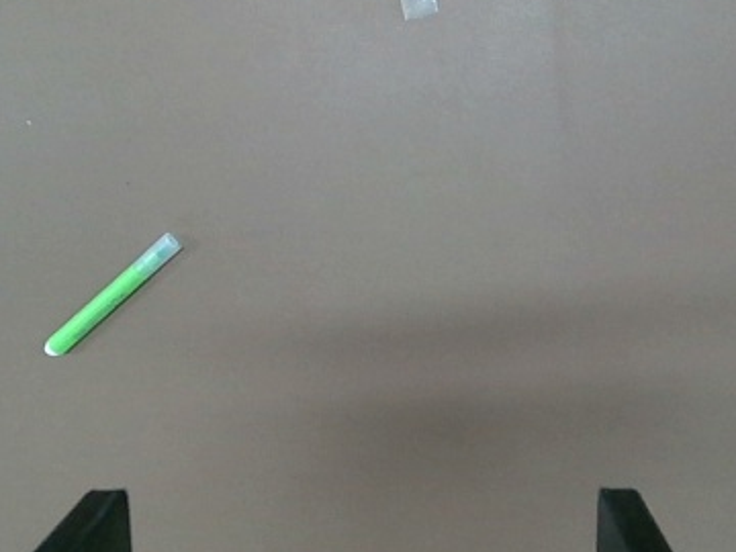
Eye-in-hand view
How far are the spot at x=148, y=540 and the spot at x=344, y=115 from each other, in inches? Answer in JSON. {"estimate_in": 14.3}
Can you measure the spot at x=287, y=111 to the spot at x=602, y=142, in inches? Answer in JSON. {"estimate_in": 8.8}
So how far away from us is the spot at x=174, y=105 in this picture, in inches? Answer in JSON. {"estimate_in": 22.6}
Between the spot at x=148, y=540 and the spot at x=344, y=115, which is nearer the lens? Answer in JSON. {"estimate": "spot at x=344, y=115"}
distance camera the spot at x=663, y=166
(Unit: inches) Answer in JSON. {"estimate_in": 20.8}
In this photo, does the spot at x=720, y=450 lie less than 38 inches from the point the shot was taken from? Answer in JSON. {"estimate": true}
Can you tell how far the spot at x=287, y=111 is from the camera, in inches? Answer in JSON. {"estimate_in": 22.2}
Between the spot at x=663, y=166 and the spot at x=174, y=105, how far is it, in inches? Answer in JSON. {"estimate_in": 13.8}
